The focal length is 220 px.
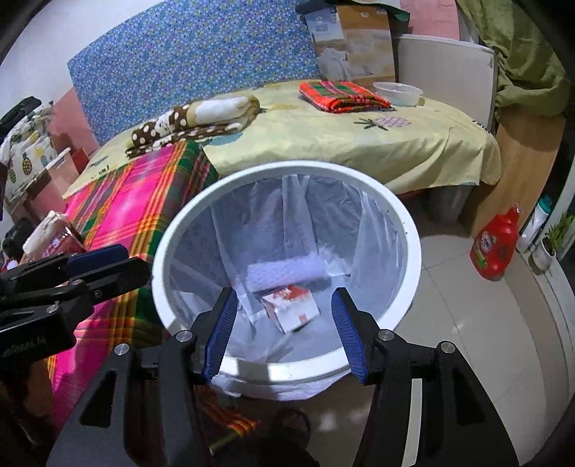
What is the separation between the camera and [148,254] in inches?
8.04

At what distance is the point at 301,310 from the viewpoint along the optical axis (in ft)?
0.831

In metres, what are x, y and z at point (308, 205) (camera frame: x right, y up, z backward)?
(0.037, 0.044, -0.288)

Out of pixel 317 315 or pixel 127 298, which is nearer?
pixel 127 298

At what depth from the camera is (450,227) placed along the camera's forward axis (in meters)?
0.757

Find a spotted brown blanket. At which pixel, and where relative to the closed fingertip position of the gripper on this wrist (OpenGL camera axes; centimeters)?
(194, 119), offset (-27.7, 42.2, -47.1)

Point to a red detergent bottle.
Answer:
[494,244]

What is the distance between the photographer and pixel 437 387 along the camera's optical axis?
47mm

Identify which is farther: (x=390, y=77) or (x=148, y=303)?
(x=390, y=77)

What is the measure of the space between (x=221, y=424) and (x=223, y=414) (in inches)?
0.62

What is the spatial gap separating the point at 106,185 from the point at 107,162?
2.011 feet

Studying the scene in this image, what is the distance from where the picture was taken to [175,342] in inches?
2.75

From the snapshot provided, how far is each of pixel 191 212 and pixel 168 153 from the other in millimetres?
250

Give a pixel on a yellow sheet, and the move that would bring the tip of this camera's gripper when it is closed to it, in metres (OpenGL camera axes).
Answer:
[359, 144], offset (0.188, 0.263, -0.343)

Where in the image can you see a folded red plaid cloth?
[341, 95]

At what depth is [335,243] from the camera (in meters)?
0.309

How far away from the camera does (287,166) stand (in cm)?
26.3

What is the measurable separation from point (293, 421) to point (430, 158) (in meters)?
0.778

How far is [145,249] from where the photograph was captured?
8.14 inches

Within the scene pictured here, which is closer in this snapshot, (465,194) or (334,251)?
(334,251)

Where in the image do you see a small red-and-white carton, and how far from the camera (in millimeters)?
(293, 307), 253 millimeters

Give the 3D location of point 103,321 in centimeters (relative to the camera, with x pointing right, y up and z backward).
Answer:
(-16.7, -7.8, -14.9)

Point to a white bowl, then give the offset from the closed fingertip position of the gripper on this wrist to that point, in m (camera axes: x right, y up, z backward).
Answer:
(397,92), offset (0.470, 0.628, -0.527)
